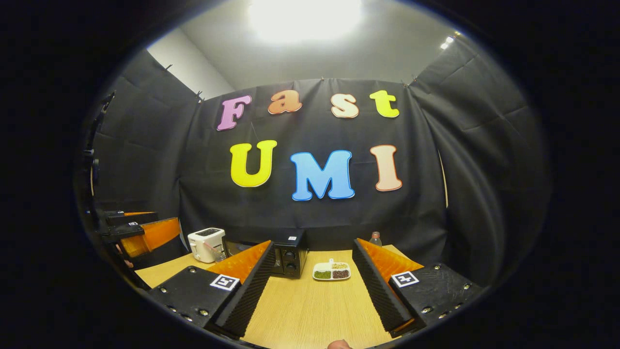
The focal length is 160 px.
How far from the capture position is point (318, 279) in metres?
0.47

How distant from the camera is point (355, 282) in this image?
0.44 m

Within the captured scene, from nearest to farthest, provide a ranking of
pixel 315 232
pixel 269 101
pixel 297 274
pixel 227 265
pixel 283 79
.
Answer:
pixel 227 265 < pixel 297 274 < pixel 315 232 < pixel 269 101 < pixel 283 79

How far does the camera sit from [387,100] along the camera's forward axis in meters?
0.90

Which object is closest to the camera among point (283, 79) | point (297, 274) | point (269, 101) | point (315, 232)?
point (297, 274)

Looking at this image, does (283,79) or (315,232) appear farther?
(283,79)

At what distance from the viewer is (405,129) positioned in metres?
0.84

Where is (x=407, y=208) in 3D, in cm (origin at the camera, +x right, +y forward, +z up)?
(55.6, 76.0, -19.9)

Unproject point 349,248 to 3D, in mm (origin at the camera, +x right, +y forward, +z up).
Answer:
(214, 757, -438)

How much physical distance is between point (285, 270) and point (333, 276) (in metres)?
0.19

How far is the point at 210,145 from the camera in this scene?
0.94 m

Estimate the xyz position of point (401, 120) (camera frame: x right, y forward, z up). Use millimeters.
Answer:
(612, 852, 439)

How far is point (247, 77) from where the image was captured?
2.08m

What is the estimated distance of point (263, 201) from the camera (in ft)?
2.75

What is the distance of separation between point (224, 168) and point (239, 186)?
0.607ft

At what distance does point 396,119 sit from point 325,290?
113.1cm

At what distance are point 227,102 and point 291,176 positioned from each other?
93.9 cm

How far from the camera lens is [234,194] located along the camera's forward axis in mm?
860

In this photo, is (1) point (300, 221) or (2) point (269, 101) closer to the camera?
(1) point (300, 221)

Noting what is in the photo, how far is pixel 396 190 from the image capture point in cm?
77.8

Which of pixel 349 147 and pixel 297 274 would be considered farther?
pixel 349 147

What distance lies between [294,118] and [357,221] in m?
0.79

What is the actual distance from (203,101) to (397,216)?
6.288 ft
